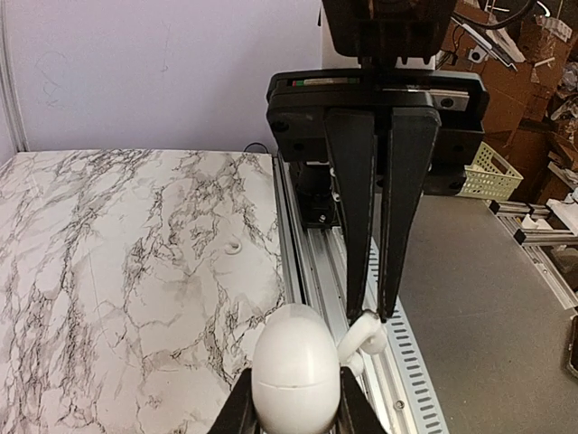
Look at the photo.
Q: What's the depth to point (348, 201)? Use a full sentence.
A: The depth of point (348, 201) is 10.8 centimetres.
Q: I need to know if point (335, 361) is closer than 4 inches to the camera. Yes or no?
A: Yes
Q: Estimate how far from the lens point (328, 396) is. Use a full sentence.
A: Seen from the camera, point (328, 396) lies at a depth of 6.7 centimetres.
